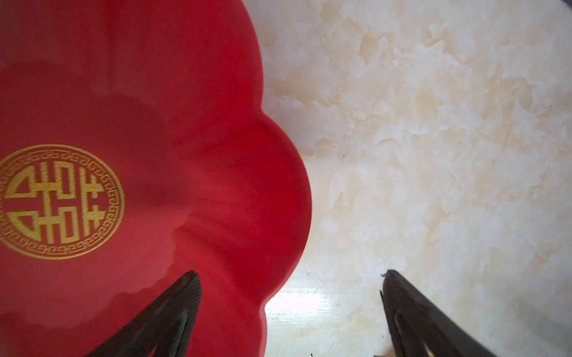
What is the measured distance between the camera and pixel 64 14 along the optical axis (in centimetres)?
9.9

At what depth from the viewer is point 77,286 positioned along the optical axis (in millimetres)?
115

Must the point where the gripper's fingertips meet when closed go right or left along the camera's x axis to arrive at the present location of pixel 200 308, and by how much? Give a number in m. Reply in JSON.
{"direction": "left", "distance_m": 0.055}

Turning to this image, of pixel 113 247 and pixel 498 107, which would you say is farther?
pixel 498 107

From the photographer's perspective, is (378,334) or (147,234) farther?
(378,334)

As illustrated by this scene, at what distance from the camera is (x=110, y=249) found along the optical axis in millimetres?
117

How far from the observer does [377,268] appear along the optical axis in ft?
0.584

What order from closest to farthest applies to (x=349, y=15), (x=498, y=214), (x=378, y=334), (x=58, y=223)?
(x=58, y=223) → (x=349, y=15) → (x=378, y=334) → (x=498, y=214)

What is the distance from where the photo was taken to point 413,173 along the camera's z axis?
0.178m

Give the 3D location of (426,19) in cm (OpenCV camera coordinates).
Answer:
(11.2, -11.7, 16.3)

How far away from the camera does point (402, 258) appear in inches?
7.29

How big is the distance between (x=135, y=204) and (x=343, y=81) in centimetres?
15.7

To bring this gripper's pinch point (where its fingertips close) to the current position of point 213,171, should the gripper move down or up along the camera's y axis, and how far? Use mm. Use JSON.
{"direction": "up", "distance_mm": 51}

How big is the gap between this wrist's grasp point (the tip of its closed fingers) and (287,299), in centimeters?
7.5

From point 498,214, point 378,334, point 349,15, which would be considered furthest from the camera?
point 498,214

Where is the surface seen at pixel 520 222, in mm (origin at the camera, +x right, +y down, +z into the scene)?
(269, 55, 231)

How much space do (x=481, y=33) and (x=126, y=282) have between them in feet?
1.097

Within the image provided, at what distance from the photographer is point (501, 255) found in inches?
8.96

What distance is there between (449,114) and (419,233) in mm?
106

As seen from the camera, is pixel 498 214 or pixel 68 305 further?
pixel 498 214

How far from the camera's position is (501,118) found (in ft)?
0.663

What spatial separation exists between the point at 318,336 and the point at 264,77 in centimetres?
19.6

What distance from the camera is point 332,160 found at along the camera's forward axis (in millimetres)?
154

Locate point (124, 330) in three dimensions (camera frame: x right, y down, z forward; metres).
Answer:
(-0.051, 0.046, 0.062)

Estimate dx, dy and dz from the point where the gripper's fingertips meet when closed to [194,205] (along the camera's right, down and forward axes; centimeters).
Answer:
(-5.9, -3.1, 3.0)

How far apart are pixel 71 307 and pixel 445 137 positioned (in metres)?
0.296

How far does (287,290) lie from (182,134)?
0.427 feet
